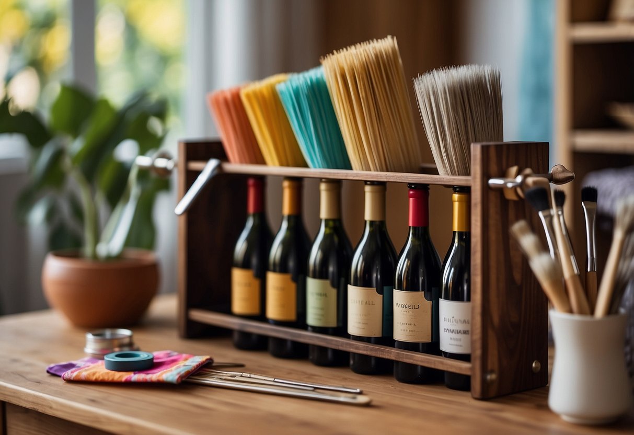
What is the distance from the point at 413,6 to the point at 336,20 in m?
0.43

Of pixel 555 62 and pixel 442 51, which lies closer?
pixel 555 62

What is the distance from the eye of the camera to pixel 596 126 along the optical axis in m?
2.35

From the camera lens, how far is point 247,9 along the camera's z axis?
2502 millimetres

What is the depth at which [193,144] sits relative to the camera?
4.34 feet

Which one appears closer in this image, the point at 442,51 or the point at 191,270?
the point at 191,270

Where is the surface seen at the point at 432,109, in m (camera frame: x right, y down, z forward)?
(0.15, -0.14, 1.00)

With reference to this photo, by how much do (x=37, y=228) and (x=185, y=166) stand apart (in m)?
1.09

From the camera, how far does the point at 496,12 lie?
306cm

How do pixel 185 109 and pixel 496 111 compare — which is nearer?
pixel 496 111

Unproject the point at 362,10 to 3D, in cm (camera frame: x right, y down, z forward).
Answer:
(17, -77, 287)

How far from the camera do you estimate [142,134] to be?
1623 millimetres

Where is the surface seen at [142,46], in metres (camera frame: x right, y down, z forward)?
(-0.58, -0.57, 2.55)

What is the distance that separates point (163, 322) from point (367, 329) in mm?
550

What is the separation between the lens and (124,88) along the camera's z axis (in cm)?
251

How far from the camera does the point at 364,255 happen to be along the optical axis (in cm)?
107

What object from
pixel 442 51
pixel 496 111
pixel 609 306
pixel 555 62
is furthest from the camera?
pixel 442 51

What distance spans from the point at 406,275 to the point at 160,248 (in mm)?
1636

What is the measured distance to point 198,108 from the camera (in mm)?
2520

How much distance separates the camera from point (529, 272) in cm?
99

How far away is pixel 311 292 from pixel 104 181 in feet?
2.27

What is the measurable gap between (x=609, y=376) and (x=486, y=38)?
2.45m

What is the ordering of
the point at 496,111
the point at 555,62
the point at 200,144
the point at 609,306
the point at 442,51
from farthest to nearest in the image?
the point at 442,51
the point at 555,62
the point at 200,144
the point at 496,111
the point at 609,306
